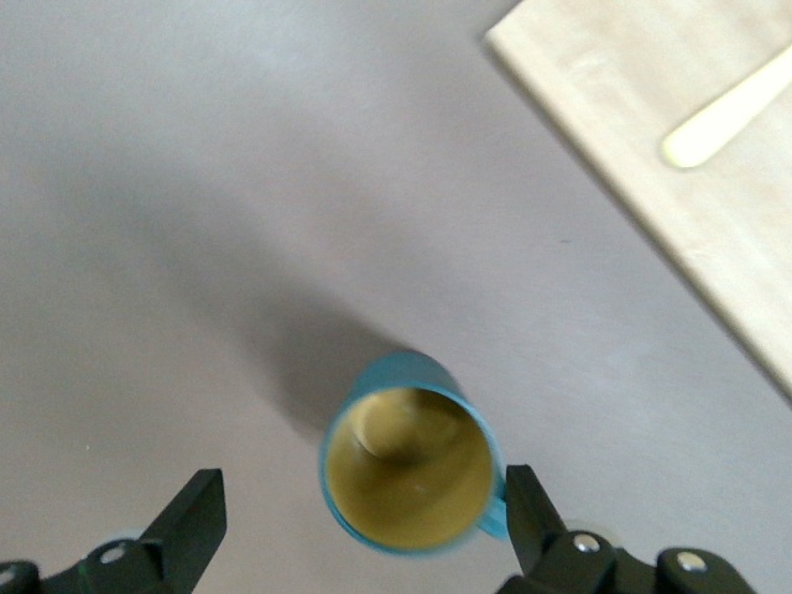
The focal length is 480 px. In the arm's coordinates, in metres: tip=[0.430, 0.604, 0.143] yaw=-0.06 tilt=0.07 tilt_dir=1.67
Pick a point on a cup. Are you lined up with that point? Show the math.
Cup: at (411, 469)
Where the gripper would land: (382, 382)
Offset right in the picture ≈ 0.017 m
Offset up in the picture ≈ -0.052 m
Picture right, in the arm's axes = (cos(yaw), sin(yaw)) = (cos(-0.06), sin(-0.06)) = (0.998, -0.060)
Picture up, in the arm's axes = (-sin(yaw), cos(yaw)) = (0.060, 0.998)
Move = offset right × picture right + offset up × picture up = 0.017 × (0.998, -0.060) + (-0.052) × (0.060, 0.998) = (0.014, -0.053) m
New position = tip + move = (0.430, 0.604) + (0.014, -0.053) = (0.444, 0.551) m
Distance to move = √(0.014² + (-0.053)²) = 0.055 m
Lined up (within 0.02 m)? 0.055 ≥ 0.02, so no
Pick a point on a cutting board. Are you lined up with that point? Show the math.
Cutting board: at (620, 71)
Where the gripper would land: (382, 382)
Offset right in the picture ≈ 0.144 m
Offset up in the picture ≈ 0.188 m
Picture right, in the arm's axes = (cos(yaw), sin(yaw)) = (cos(-0.06), sin(-0.06)) = (0.998, -0.060)
Picture up, in the arm's axes = (-sin(yaw), cos(yaw)) = (0.060, 0.998)
Move = offset right × picture right + offset up × picture up = 0.144 × (0.998, -0.060) + 0.188 × (0.060, 0.998) = (0.155, 0.179) m
New position = tip + move = (0.430, 0.604) + (0.155, 0.179) = (0.585, 0.783) m
Distance to move = √(0.155² + 0.179²) = 0.237 m
Lined up (within 0.02 m)? 0.237 ≥ 0.02, so no
